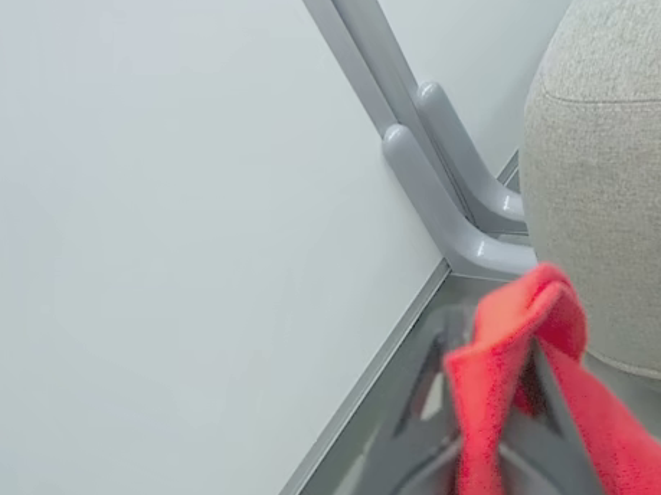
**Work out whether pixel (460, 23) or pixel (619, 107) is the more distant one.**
The more distant is pixel (460, 23).

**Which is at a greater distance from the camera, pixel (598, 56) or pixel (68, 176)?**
I'd go with pixel (68, 176).

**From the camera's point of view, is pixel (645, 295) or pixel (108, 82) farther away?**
Pixel (108, 82) is the farther one.

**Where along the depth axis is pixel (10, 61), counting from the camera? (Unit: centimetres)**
It's about 46.3cm away.

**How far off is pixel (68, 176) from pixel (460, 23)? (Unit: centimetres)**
The distance is about 43.4cm.

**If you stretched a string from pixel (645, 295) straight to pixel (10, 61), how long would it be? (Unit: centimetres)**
Looks like 41.3cm.

